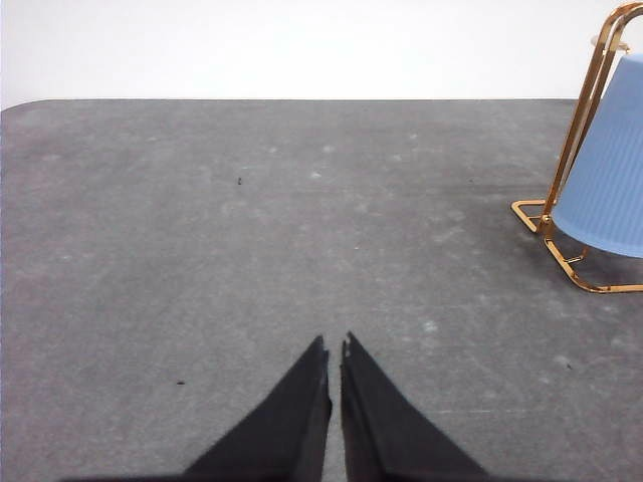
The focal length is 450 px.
Question: Figure out the depth difference between the spot at pixel (247,146) and the closer spot at pixel (607,328)
In centimeters, please. Roughly is fine. Just the number.
Answer: 24

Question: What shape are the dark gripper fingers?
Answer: They are long and taper to narrow, pointed tips.

Question: Am I right that the rack at (575,130) is closer to the camera than the spot at pixel (222,345), or not? Return a boolean.
Answer: False

Question: Could you estimate how far the spot at pixel (444,37) is from the camera (centimeters)? Roughly is fine. Just the number.
Answer: 65

Question: Estimate the camera's range to the cup at (609,177). In centimeters, please. Roughly is fine. Just the number.
Answer: 28

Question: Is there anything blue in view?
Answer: Yes, light blue

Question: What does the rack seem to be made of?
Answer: Shiny metal wire or rod

